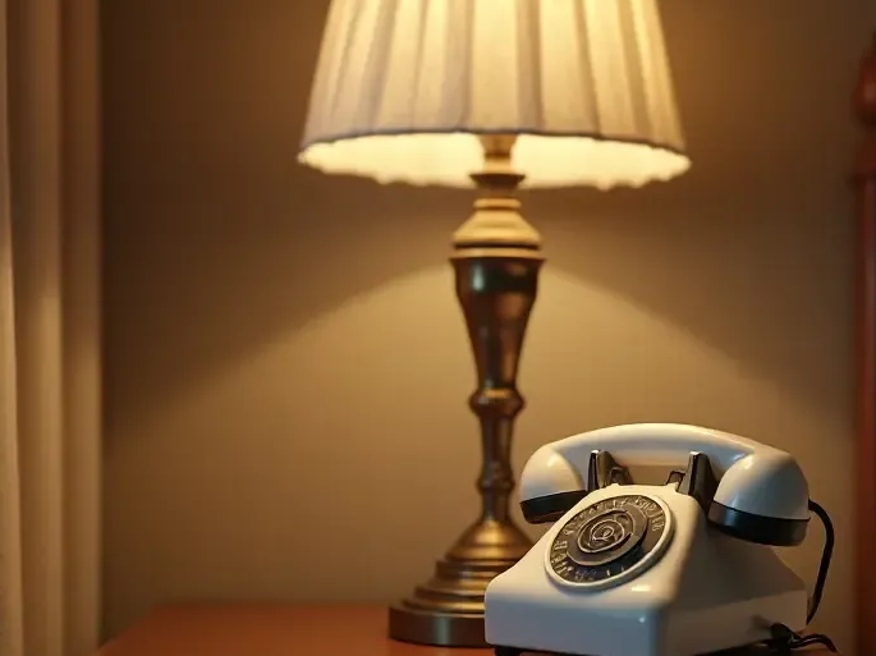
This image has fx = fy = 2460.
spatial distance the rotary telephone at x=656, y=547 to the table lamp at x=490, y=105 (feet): 1
